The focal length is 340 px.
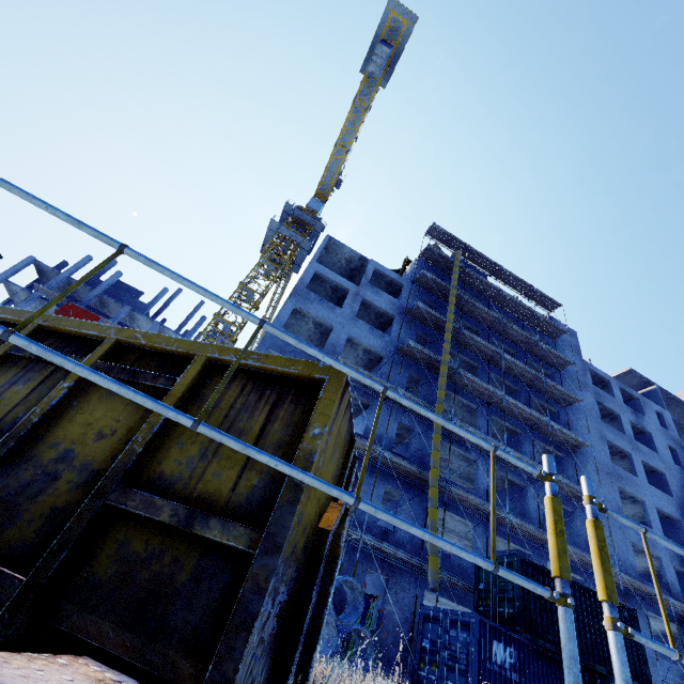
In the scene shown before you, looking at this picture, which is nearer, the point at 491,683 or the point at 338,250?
the point at 491,683

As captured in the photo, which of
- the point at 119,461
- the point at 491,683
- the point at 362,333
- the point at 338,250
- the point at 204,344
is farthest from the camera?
the point at 338,250

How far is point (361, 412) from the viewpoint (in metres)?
22.8

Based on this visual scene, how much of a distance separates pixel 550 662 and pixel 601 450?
825 inches

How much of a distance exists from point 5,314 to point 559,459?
32123 millimetres

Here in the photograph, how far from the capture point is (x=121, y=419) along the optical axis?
6.99 ft

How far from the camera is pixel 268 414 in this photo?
2074 millimetres

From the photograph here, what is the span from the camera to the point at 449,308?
25406 mm

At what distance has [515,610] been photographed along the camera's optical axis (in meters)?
12.5

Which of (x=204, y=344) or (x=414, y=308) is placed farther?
(x=414, y=308)

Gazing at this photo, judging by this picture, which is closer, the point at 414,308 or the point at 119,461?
the point at 119,461

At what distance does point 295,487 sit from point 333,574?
1235 millimetres

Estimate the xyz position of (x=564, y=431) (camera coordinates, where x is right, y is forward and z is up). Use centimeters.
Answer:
(1586, 2434, -635)

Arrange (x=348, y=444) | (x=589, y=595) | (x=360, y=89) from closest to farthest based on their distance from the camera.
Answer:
(x=348, y=444)
(x=589, y=595)
(x=360, y=89)

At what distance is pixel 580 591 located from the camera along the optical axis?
1374cm

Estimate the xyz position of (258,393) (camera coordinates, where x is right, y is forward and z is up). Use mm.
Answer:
(-537, 2188, -332)

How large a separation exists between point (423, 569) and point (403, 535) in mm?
1663

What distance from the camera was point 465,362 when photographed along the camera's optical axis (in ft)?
92.0

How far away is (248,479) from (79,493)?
2.98ft

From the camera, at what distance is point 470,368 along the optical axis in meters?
26.1

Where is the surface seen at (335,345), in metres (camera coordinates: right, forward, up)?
(-0.45, 21.92, -0.24)

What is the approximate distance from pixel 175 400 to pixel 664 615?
271cm

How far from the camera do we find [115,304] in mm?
42875
